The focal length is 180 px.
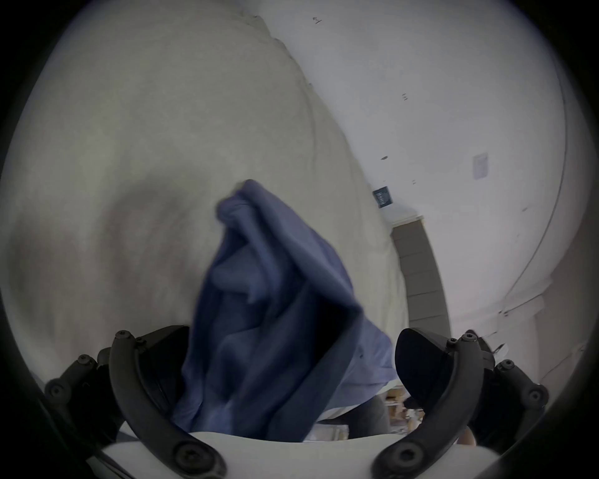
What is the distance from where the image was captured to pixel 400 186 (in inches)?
45.62

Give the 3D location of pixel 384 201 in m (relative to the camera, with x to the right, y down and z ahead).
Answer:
(0.672, -0.311, 1.289)

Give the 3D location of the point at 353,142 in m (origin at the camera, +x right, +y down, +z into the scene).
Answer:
(0.342, -0.623, 0.995)

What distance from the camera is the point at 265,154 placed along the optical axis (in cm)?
18.0

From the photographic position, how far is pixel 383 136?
91.9 cm

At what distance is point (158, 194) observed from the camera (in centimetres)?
8.2

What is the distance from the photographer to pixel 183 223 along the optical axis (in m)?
0.094

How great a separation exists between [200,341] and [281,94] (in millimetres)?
386

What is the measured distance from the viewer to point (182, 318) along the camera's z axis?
0.254 feet

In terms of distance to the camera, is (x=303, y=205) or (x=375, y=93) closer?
(x=303, y=205)

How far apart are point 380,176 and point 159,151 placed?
1.312m

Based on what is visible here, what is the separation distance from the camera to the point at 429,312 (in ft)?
2.587

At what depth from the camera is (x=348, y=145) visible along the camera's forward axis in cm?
86.8

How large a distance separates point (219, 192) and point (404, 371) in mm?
162

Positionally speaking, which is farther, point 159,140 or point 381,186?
point 381,186

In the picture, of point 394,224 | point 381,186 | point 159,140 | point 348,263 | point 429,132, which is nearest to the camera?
point 159,140

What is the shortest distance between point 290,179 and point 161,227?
0.160 m

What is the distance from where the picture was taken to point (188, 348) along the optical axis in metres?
0.065

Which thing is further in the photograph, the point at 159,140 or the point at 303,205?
the point at 303,205

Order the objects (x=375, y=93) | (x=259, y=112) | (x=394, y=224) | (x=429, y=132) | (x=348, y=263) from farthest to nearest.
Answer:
(x=394, y=224) > (x=429, y=132) > (x=375, y=93) > (x=348, y=263) > (x=259, y=112)

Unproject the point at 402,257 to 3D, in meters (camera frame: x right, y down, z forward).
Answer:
(0.733, 0.121, 1.126)

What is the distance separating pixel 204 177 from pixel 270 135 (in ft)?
0.410

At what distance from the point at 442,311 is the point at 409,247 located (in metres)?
0.534
